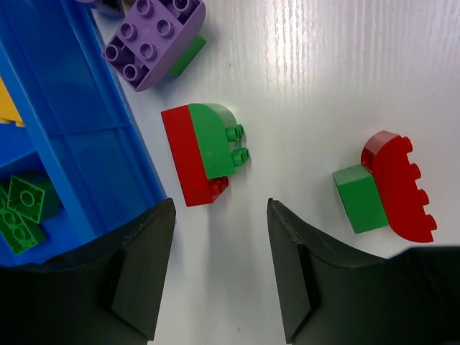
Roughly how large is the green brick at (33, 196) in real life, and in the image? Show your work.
Physical span ~ 3.8 cm
Opposite edges: (25, 218), (42, 175)
Span in the image = sqrt((42 - 25)**2 + (218 - 175)**2) = 46 px
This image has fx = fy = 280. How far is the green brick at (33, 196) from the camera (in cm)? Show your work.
Depth = focal length * physical span / span in the image = 280 * 3.8 / 46 = 23.1 cm
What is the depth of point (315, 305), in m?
0.068
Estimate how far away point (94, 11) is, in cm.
20.1
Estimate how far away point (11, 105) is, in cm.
19.2
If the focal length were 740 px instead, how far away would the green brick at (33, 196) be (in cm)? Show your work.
Depth = focal length * physical span / span in the image = 740 * 3.8 / 46 = 61.1 cm
